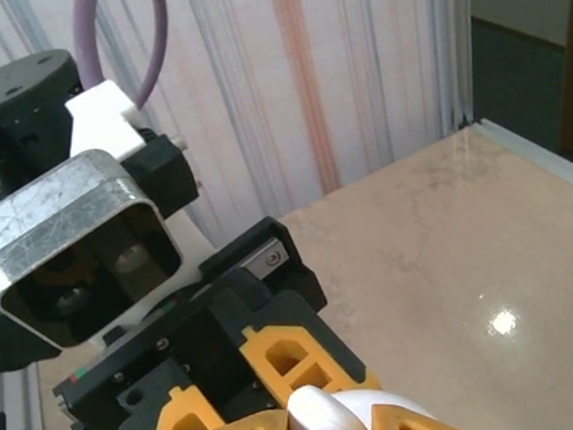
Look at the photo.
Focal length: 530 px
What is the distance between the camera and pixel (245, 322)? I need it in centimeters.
roughly 16.9 centimeters
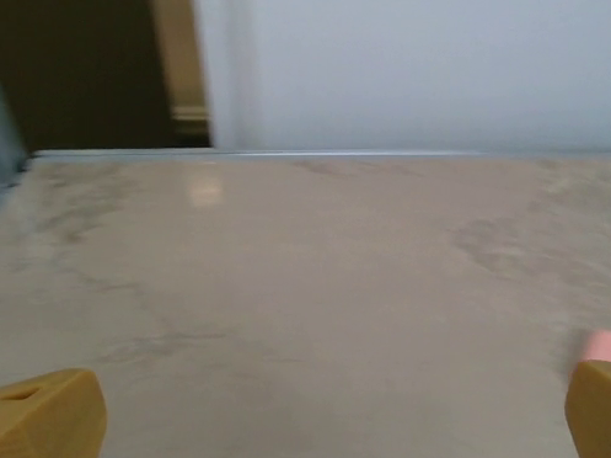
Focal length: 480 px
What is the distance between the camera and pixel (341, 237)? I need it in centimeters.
roughly 45.8 centimeters
